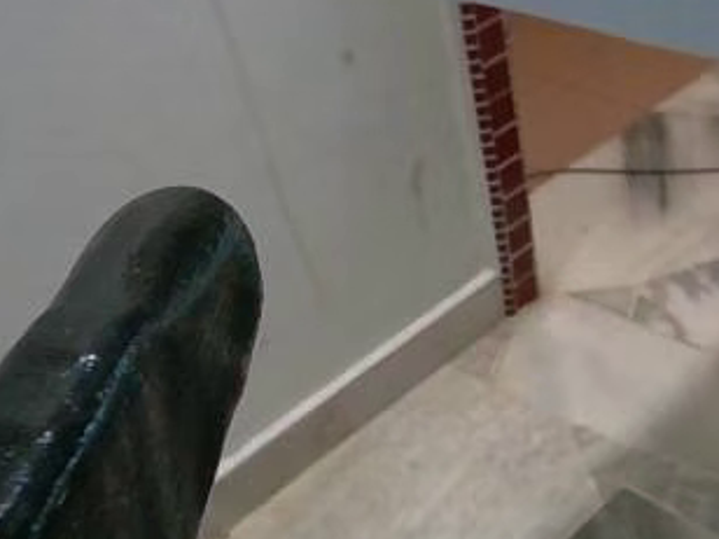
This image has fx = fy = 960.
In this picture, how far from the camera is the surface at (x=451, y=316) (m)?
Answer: 1.31 m or so.
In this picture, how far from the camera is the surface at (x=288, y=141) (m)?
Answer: 1.05 m or so.
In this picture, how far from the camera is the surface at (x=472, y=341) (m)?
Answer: 1.35 m or so.
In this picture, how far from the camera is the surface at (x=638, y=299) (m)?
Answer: 1.35 m or so.
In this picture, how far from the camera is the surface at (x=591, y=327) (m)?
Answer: 1.33 m or so.
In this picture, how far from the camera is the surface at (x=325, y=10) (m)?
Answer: 1.02 m or so.
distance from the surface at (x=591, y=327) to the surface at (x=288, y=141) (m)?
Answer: Looks like 0.54 m.
